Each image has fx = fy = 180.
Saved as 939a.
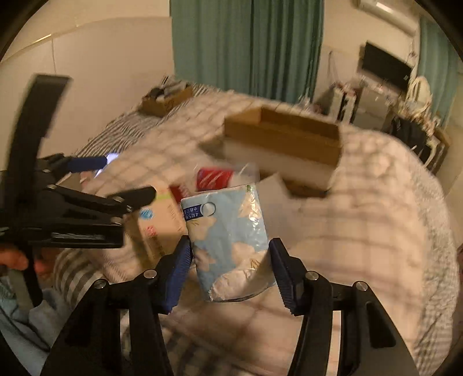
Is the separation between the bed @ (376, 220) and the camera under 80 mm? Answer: no
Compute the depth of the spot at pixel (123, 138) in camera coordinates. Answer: About 576 mm from the camera.
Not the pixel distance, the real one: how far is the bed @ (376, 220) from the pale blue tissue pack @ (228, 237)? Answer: ~202 mm
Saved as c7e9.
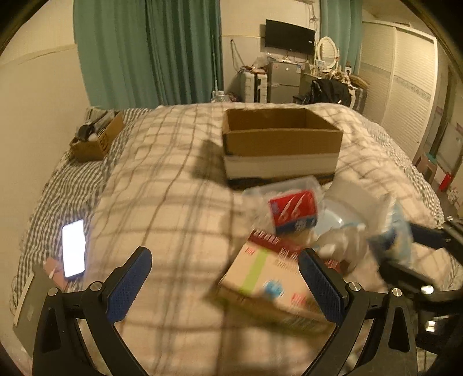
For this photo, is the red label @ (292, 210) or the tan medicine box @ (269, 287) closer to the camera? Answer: The tan medicine box is closer.
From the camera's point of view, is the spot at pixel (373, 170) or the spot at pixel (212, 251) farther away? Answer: I think the spot at pixel (373, 170).
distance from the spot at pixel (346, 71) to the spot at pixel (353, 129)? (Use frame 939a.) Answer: Approximately 2024 mm.
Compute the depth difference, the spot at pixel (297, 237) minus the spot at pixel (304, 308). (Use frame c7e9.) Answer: The spot at pixel (297, 237) is 73 mm farther back.
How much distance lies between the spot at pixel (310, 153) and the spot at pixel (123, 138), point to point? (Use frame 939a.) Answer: They're about 642 mm apart.
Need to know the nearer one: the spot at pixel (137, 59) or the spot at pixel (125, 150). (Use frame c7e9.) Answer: The spot at pixel (125, 150), I think.
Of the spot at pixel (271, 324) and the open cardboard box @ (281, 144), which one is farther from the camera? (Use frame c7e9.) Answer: My answer is the open cardboard box @ (281, 144).
